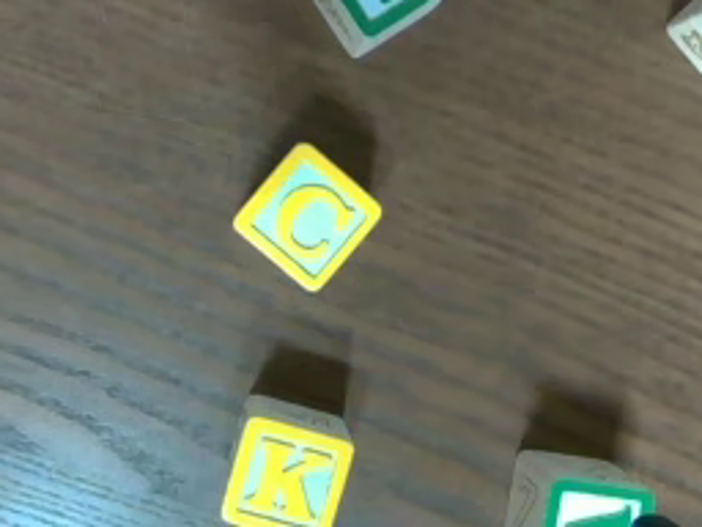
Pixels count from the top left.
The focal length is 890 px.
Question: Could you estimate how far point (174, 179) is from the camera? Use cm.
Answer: 26.3cm.

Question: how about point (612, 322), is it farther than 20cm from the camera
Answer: Yes.

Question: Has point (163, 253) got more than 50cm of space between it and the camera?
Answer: No.

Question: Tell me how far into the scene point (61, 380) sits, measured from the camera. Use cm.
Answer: 26.2cm.

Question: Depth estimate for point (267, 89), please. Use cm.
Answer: 26.6cm.

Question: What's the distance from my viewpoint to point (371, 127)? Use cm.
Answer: 27.0cm.

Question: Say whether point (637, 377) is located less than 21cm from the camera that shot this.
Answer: No.

